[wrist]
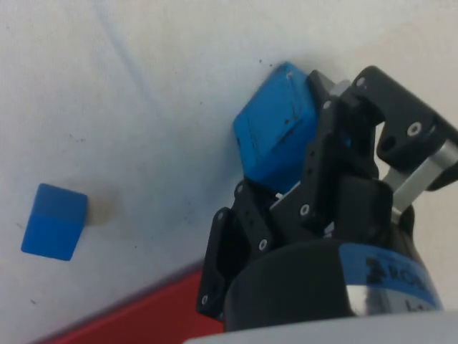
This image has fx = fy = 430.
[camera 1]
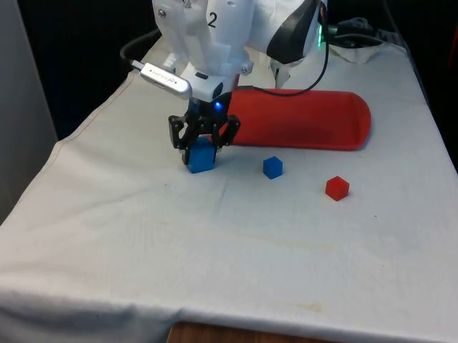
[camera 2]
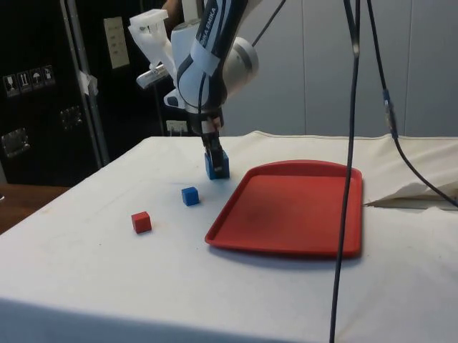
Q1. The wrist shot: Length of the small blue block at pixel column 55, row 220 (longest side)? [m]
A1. 0.040 m

